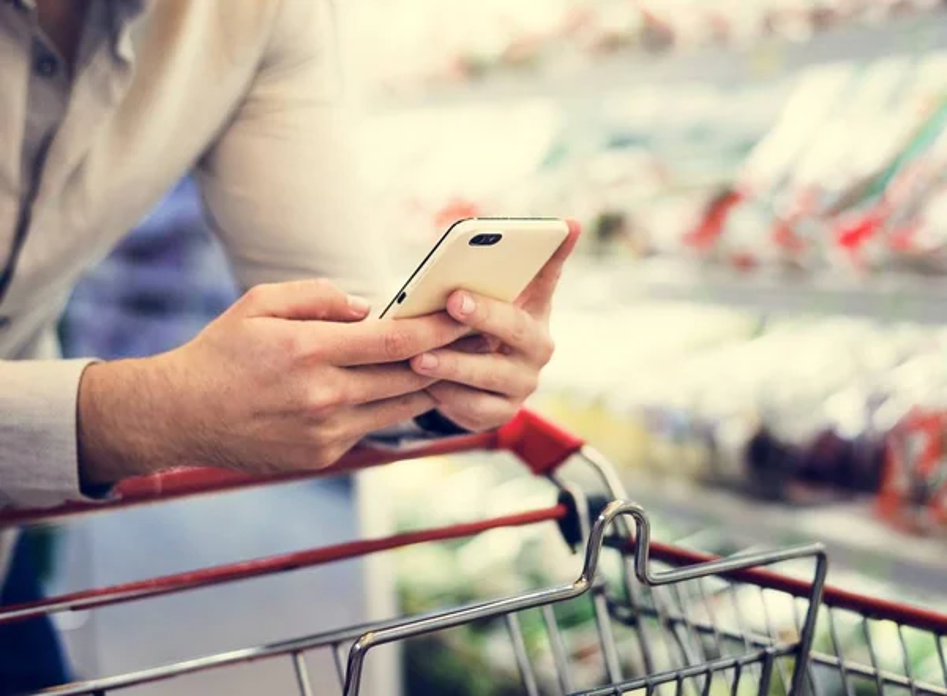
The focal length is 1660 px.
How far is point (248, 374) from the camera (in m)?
0.868
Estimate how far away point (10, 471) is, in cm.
89.5
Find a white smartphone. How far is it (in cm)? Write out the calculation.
Position in the image: (479, 262)
Opposite edges: (379, 316), (568, 223)
Span in the image = √((568 - 379)² + (316 - 223)²) = 211 px
Physical span ≈ 11.0 cm
Depth = focal length × physical span / span in the image = 1660 × 11.0 / 211 = 86.5 cm
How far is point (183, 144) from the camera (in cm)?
109.6
